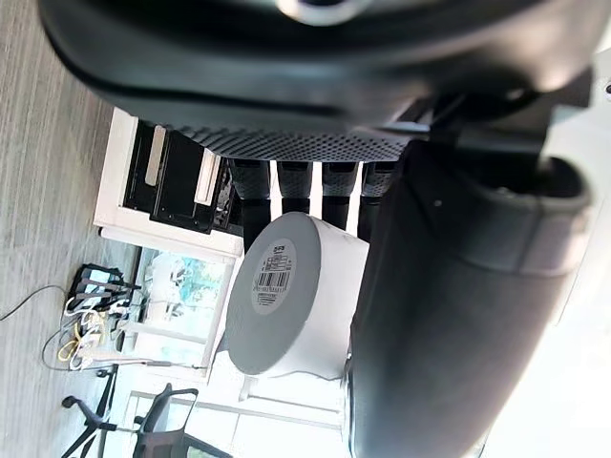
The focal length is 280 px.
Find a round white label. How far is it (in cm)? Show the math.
Position in the image: (274, 274)
Opposite edges: (259, 313), (288, 239)
Size in pixels = √((288 − 259)² + (313 − 239)²) = 79 px
Physical size ≈ 3.1 cm
Distance = focal length × physical size / size in pixels = 280 × 3.1 / 79 = 11.0 cm
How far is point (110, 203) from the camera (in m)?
1.36
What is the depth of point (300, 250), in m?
0.11
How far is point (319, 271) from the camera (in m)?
0.10
